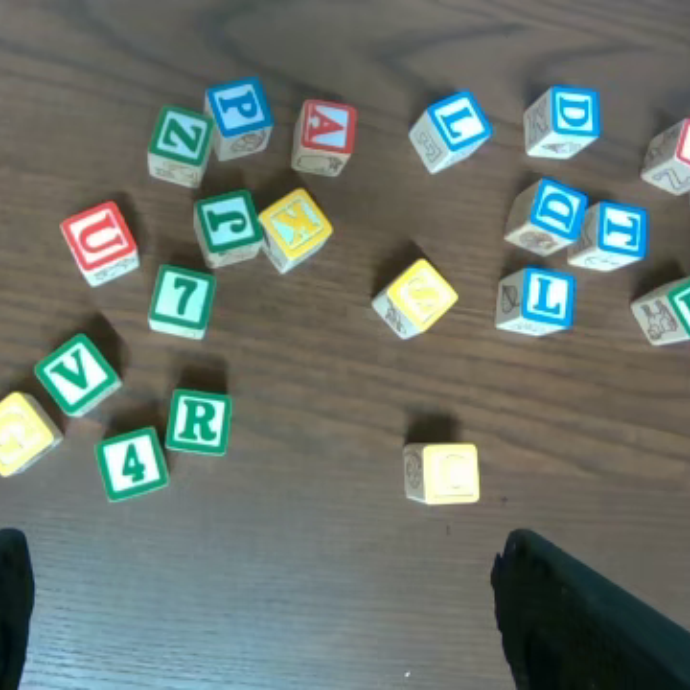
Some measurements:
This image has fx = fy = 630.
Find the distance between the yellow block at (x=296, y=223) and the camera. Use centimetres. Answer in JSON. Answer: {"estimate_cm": 33.2}
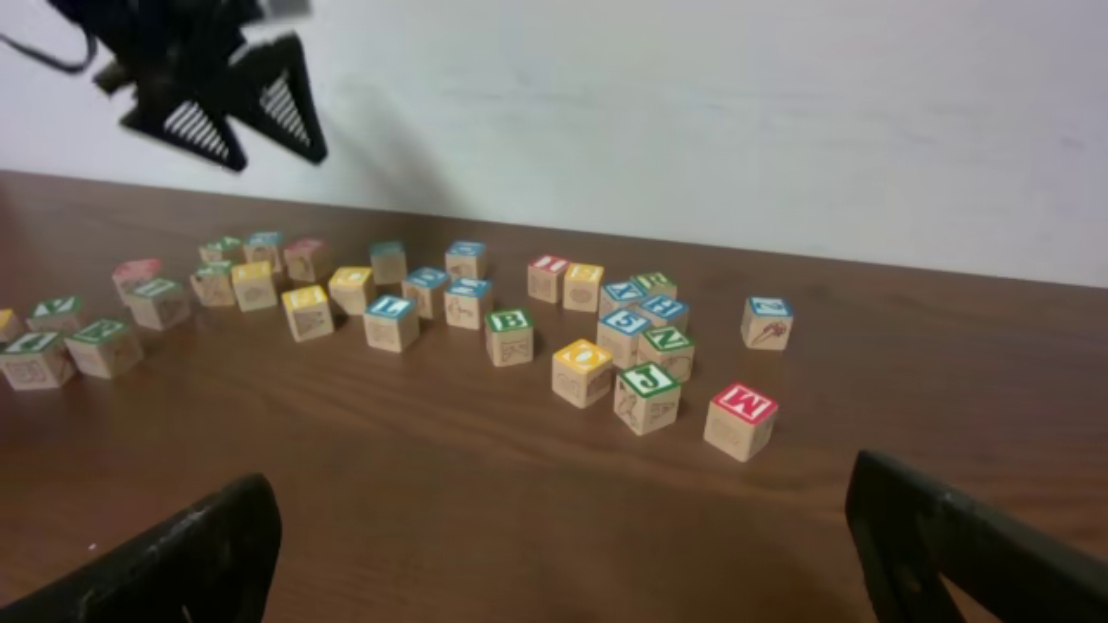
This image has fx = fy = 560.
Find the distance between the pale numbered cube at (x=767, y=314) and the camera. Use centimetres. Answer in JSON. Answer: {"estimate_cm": 42.6}
